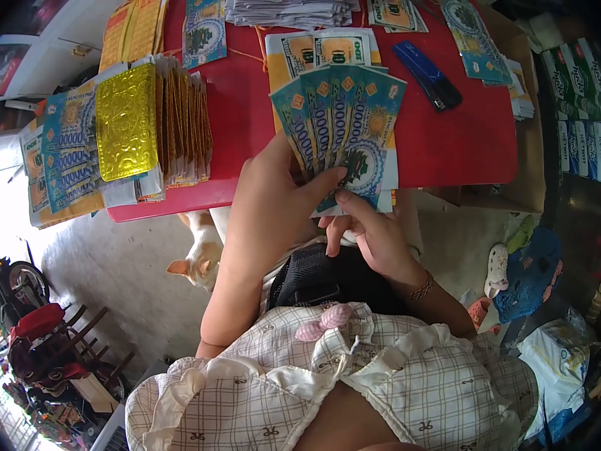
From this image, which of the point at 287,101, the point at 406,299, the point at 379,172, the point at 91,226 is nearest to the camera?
the point at 287,101

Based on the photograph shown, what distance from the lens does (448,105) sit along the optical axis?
0.599 ft

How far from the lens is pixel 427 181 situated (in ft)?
0.730

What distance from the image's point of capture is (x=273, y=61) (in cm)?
20.0

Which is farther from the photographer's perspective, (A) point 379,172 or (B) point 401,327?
(A) point 379,172

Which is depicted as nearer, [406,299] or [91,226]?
[406,299]

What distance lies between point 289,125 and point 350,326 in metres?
0.195

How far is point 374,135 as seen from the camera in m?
0.207

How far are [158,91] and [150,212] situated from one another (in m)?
0.183

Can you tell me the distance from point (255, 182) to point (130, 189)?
108mm

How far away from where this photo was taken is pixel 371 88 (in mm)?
171

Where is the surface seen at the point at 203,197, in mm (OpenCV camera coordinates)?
(-116, -35, 261)

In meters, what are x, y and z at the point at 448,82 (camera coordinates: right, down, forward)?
(0.155, -0.151, 0.170)

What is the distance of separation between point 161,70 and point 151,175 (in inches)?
3.64

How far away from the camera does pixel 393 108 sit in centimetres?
19.4

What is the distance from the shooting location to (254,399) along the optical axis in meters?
0.151

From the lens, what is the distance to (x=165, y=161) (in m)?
0.162

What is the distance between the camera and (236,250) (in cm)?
17.2

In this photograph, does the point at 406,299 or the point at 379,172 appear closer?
the point at 379,172

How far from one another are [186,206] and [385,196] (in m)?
0.235

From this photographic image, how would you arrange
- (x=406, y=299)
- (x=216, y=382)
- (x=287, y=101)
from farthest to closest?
1. (x=406, y=299)
2. (x=216, y=382)
3. (x=287, y=101)

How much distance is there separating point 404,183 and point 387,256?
8.1cm

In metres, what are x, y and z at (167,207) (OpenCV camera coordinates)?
(-0.172, -0.025, 0.265)
